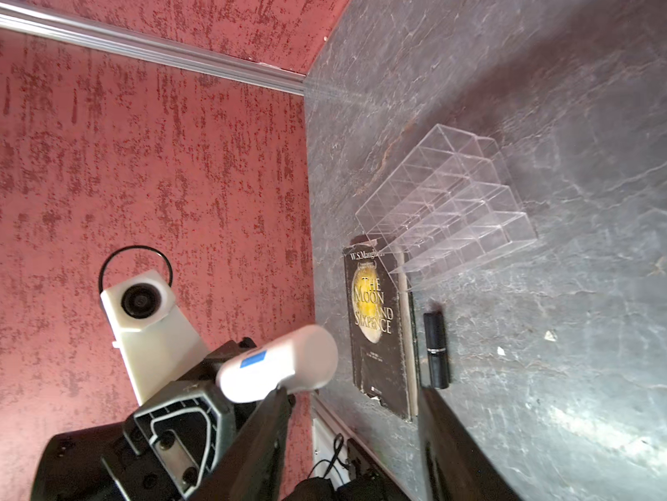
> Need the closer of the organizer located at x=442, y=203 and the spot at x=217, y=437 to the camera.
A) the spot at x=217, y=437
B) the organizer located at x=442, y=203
A
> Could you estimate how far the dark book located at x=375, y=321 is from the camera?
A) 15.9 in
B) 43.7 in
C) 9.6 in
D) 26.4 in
A
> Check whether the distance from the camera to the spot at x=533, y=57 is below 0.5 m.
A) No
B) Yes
B
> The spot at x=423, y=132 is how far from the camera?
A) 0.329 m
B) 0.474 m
A
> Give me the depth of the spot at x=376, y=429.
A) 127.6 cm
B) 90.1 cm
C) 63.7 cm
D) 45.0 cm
D
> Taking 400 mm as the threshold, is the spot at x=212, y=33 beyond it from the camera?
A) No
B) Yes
B
